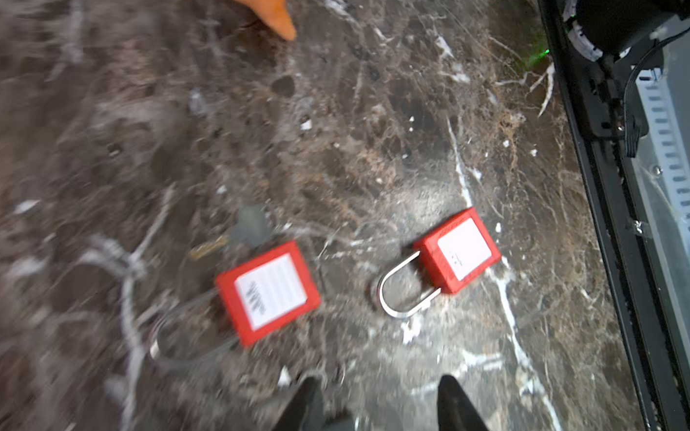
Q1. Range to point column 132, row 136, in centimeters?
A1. approximately 21.0 centimeters

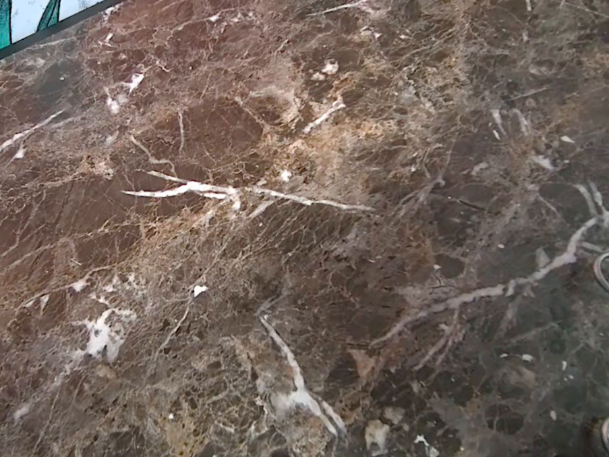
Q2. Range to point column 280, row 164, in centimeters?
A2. approximately 33.2 centimeters

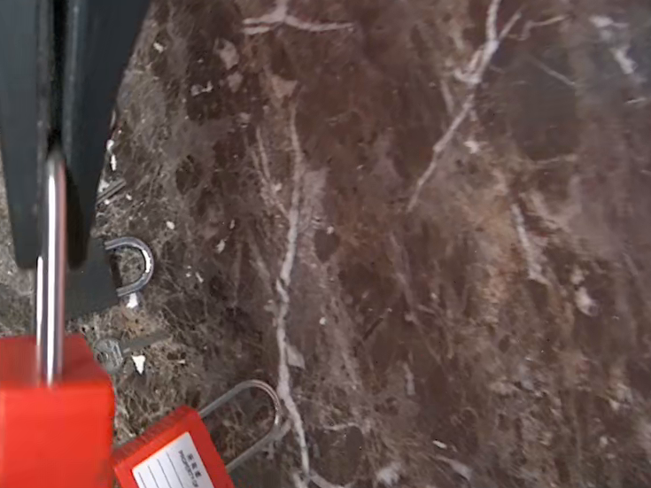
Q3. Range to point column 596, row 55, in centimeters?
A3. approximately 47.2 centimeters

